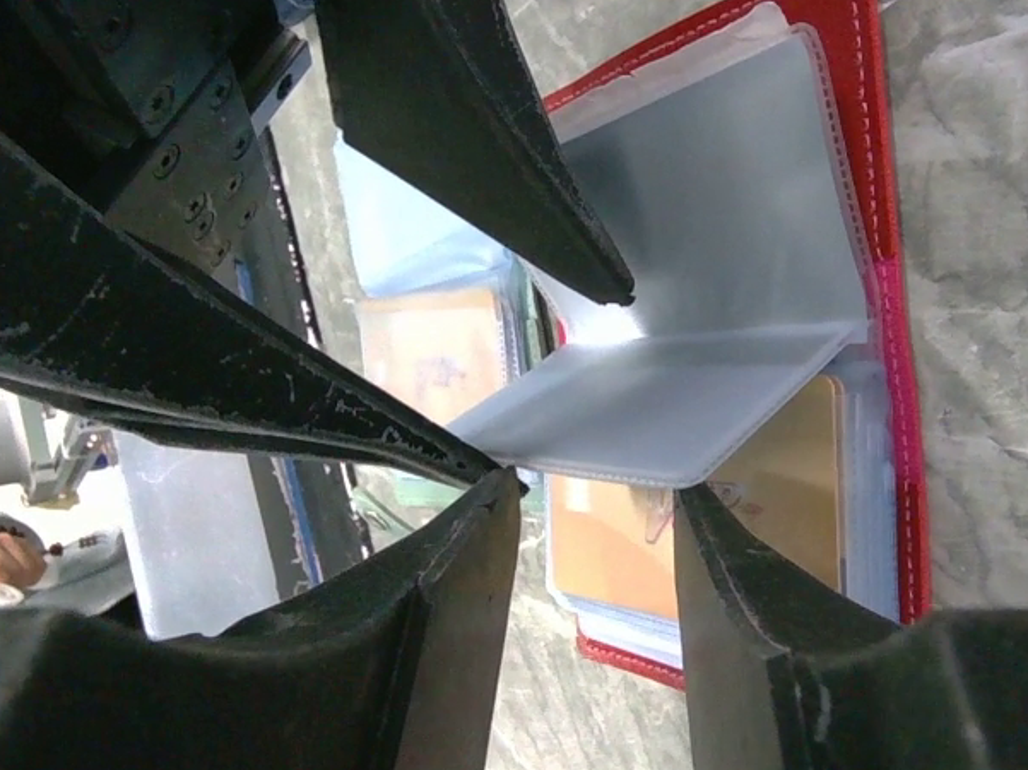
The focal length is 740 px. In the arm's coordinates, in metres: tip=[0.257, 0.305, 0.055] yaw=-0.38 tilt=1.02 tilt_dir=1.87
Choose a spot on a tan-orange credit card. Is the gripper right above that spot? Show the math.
Tan-orange credit card: pixel (780, 483)
Spot straight below the gripper: (725, 455)
Offset right in the image ≈ 0.028 m
Offset up in the image ≈ 0.002 m
Image right, in the arm's axes = (cos(yaw), sin(yaw)) = (cos(-0.38), sin(-0.38)) = (0.929, -0.371)
Image up, in the arm's axes = (-sin(yaw), cos(yaw)) = (0.371, 0.929)
Move = offset right × image right + offset up × image up = 0.028 × (0.929, -0.371) + 0.002 × (0.371, 0.929) = (0.027, -0.009) m
Target = tip + move = (0.257, 0.305) + (0.027, -0.009) = (0.284, 0.296) m
Distance to move = √(0.027² + (-0.009)²) = 0.028 m
Lined up (within 0.02 m)? 0.028 ≥ 0.02, so no
